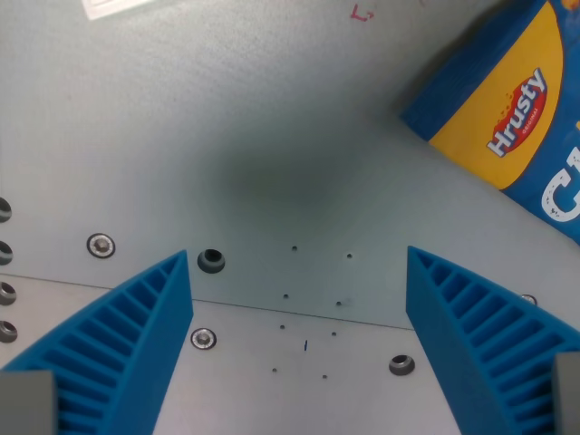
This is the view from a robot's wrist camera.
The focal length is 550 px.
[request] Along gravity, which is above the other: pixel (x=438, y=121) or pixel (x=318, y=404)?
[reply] pixel (x=438, y=121)
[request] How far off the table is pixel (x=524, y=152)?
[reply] 1.3 in
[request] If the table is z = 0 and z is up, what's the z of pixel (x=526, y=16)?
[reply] 1.2 in
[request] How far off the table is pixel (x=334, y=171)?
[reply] 0.0 in
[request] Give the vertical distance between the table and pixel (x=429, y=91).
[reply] 1.2 in
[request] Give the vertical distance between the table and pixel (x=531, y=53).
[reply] 1.2 in
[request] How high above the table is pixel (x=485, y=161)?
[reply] 1.3 in
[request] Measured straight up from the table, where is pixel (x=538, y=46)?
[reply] 1.2 in
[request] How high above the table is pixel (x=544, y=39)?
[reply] 1.2 in
